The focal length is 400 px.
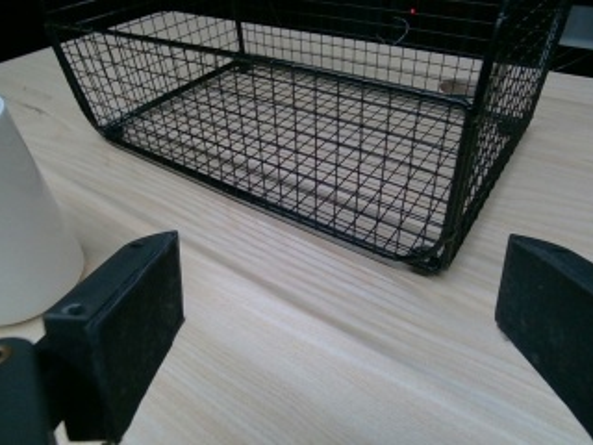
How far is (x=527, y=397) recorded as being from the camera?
176 mm

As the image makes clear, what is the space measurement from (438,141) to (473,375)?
206 millimetres

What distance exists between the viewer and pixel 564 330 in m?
0.075

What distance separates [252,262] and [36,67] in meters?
0.473

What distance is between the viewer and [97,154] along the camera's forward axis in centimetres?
34.5

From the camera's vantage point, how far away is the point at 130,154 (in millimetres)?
342

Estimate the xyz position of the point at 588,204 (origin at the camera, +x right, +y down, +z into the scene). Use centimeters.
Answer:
(19.7, -1.2, 26.8)

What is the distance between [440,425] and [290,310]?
89 mm

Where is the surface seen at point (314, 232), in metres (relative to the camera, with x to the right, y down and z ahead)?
(0.011, 0.007, 0.260)

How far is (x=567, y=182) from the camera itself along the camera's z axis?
0.287m

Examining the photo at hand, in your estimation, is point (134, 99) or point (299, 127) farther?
point (134, 99)

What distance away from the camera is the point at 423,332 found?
203 mm

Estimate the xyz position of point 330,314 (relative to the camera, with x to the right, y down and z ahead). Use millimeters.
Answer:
(18, 49, 213)

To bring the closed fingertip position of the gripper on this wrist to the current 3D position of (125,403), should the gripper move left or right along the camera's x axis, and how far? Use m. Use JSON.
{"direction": "left", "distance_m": 0.039}

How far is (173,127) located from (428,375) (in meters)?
0.303

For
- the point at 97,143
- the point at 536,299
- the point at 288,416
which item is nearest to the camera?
the point at 536,299

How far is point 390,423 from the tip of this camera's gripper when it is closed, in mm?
103

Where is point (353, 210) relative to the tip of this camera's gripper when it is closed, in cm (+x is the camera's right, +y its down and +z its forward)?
(2.8, -1.4, 15.7)

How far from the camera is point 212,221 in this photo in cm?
27.3

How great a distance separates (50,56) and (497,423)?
64.7cm

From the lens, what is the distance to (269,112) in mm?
383

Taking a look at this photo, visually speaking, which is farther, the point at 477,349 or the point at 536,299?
the point at 477,349

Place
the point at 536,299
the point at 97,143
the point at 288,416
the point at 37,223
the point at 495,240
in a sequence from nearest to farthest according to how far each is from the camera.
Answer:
the point at 536,299 → the point at 288,416 → the point at 37,223 → the point at 495,240 → the point at 97,143

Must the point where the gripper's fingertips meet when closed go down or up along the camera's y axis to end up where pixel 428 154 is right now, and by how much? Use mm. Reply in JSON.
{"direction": "up", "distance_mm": 60}

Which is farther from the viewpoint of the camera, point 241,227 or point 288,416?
point 241,227

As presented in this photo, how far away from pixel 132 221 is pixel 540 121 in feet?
1.135

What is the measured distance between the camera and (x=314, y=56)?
49.0cm
